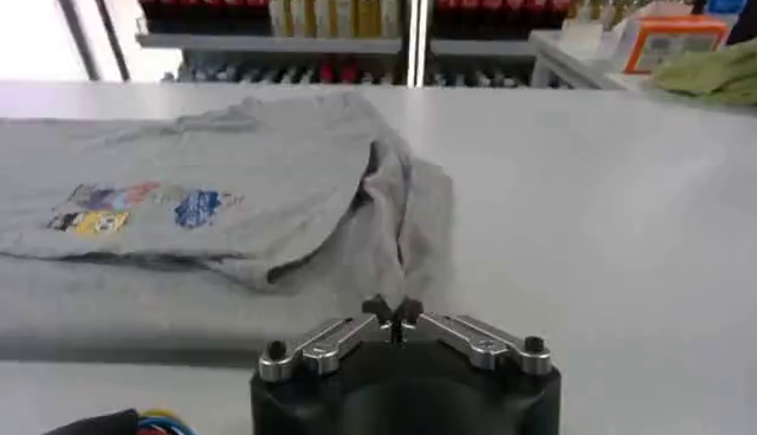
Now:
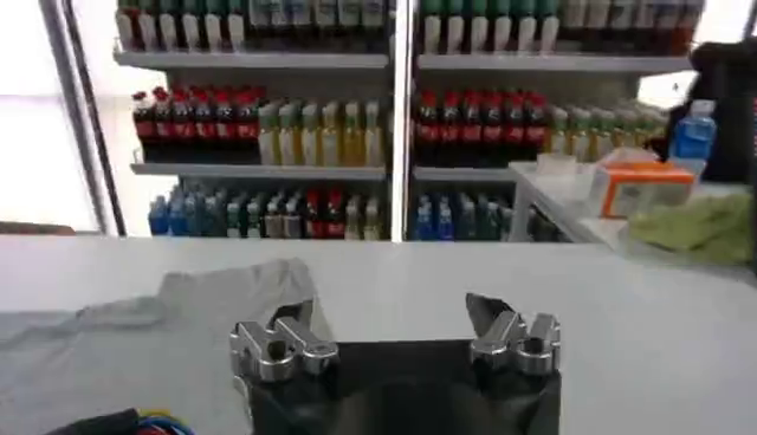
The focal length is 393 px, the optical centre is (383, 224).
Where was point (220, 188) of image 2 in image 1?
[230, 66]
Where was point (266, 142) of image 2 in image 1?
[277, 10]
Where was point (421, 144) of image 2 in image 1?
[440, 13]
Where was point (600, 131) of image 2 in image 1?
[627, 1]
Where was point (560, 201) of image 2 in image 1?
[584, 61]
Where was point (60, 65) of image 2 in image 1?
out of view
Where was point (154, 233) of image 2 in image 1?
hidden
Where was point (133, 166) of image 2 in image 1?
[137, 36]
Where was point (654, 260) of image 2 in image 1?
[675, 103]
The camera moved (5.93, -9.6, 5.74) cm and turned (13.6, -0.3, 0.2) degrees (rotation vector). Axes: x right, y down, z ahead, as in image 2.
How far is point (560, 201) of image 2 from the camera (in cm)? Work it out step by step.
In image 1: (584, 61)
Lens distortion: small
Without the rotation = (584, 61) rotated by (-13.6, 0.3, -0.2) degrees = (573, 161)
Shift in y = 161 - 201 = -40 px
Pixels from centre = 161 - 224 = -63 px
Depth = (focal length * move down - pixels from centre * move ahead) / shift = (393 * (-9.6) - (-63) * 5.74) / (-40) = (-3772.8 - (-361.62)) / (-40) = -3411.18 / (-40) = 85.3 cm
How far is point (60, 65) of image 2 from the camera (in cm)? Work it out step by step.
In image 1: out of view, so can't triangulate
Depth: about 184.8 cm
